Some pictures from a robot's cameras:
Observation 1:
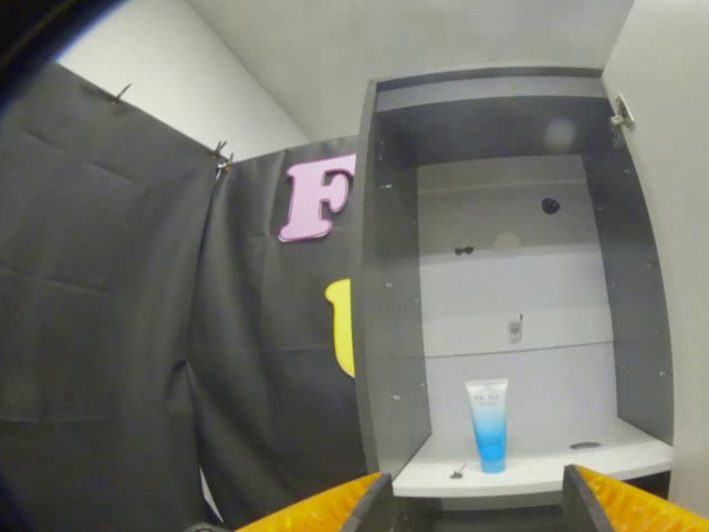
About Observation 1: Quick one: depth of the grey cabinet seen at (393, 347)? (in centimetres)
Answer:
48.6 cm
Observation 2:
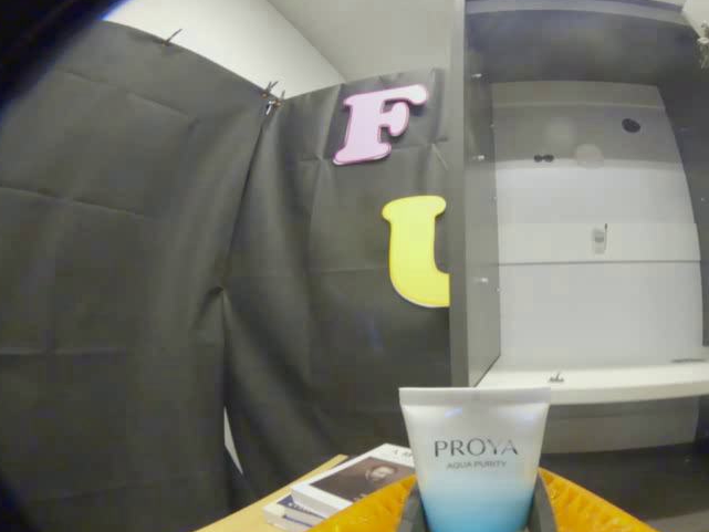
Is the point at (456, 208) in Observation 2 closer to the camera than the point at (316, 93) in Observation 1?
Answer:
Yes
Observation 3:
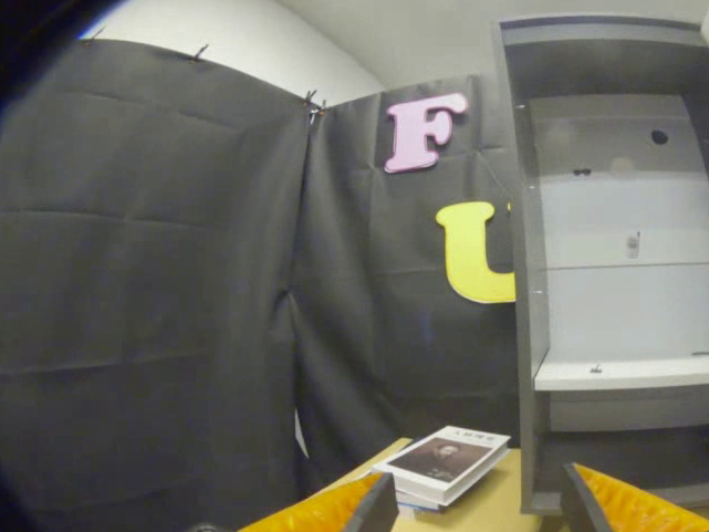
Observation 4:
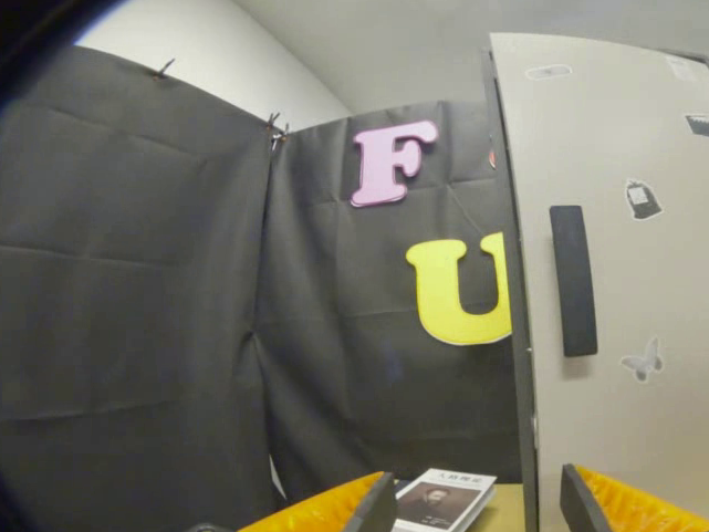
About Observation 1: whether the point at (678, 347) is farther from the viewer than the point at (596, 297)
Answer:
No
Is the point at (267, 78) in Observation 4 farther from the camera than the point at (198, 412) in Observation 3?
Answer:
Yes
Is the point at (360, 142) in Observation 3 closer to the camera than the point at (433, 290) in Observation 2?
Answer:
No
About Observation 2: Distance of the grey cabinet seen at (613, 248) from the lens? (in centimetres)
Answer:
48.0 cm
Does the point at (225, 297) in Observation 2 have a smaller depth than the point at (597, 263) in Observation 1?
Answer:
No
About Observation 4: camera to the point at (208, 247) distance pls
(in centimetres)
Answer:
110.7 cm
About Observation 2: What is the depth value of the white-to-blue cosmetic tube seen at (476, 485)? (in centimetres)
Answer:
9.3 cm
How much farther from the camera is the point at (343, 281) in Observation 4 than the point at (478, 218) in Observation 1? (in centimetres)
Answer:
41.0 cm
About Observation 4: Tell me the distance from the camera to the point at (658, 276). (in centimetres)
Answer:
26.8 cm
